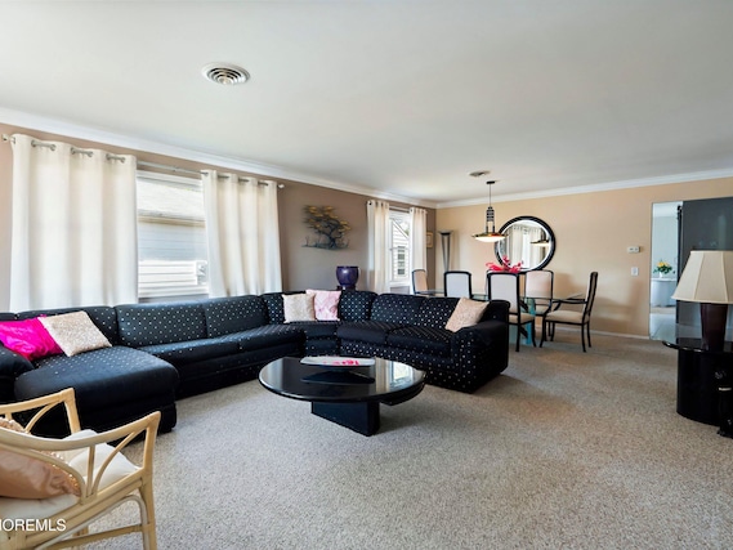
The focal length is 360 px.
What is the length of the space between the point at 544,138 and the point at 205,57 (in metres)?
3.19

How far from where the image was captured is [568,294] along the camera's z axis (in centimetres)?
629

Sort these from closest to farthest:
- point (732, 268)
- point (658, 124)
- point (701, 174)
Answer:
point (732, 268) → point (658, 124) → point (701, 174)

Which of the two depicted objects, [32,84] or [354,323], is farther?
[354,323]

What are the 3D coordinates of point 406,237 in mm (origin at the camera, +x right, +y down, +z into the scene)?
(755, -722, 7090)

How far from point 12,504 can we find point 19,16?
2.27 m

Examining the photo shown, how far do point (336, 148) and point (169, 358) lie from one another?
2.70 metres

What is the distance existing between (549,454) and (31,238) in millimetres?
4296

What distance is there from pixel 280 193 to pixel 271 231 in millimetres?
626

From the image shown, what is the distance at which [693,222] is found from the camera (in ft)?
18.3

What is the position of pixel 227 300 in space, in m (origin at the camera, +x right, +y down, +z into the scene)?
(-1.61, 0.30, 4.12)

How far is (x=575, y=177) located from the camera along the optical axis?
5463 millimetres

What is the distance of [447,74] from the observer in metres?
2.46

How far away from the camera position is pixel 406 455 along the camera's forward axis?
7.39ft

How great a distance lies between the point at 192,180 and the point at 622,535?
4578 millimetres

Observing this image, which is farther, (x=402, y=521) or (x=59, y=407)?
(x=59, y=407)

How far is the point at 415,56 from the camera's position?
2235 millimetres

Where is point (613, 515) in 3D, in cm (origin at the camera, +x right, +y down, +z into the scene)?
(115, 112, 175)

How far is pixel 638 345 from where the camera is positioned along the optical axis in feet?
16.9

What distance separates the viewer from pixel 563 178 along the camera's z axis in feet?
18.2

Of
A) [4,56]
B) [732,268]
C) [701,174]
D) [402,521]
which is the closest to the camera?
[402,521]

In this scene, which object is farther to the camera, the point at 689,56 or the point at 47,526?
the point at 689,56

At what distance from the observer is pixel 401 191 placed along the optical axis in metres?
6.47
